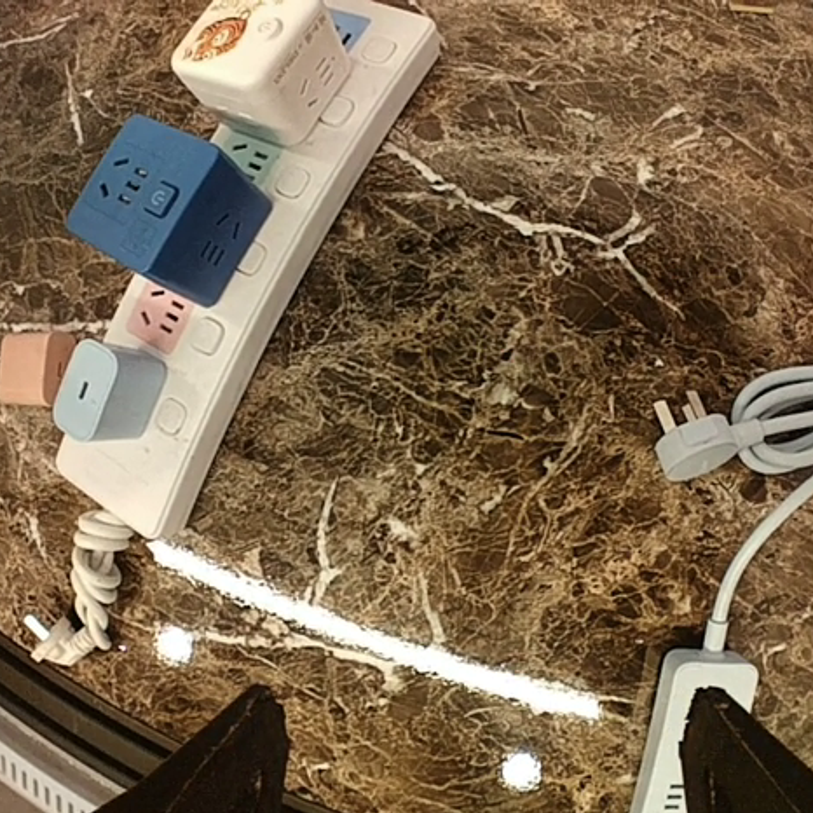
> Coming at the pale blue plug from the side nearest the gripper: is that from the left or right in the image? Format: JSON
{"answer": "right"}
> If you covered the right half of this photo with your hand, would most of the pale blue plug still be visible? Format: JSON
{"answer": "yes"}
> Relative to the white power strip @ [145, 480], does the gripper go toward or away from it when sliding slightly left in the camera's view? Format: JSON
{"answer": "toward"}
> Which answer, left or right, is the mistaken side of the gripper where the blue cube @ [170, 208] sits in the camera view? Format: JSON
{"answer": "right"}
